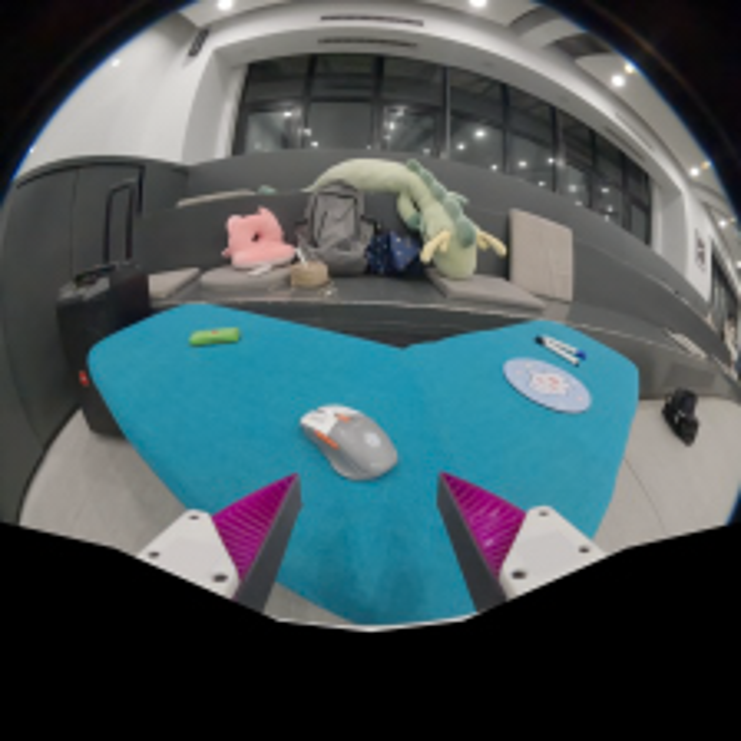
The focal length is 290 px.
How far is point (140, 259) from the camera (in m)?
1.191
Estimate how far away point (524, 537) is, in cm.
8.2
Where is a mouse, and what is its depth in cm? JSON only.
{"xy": [352, 441], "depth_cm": 29.4}
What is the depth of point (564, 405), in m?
0.420
